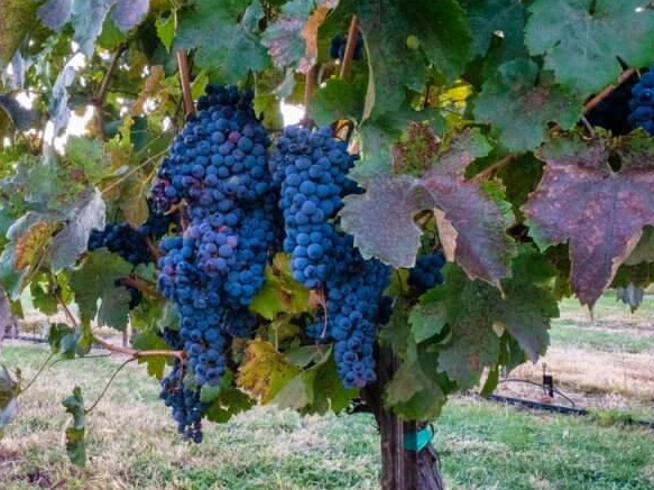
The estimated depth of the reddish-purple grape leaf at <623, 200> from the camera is 62 centimetres.
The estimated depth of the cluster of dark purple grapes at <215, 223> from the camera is 78 centimetres.
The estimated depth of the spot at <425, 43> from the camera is 69 centimetres.
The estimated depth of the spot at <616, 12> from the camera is 63 centimetres.
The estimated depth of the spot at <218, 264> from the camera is 77 centimetres.
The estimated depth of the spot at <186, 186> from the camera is 78 centimetres.
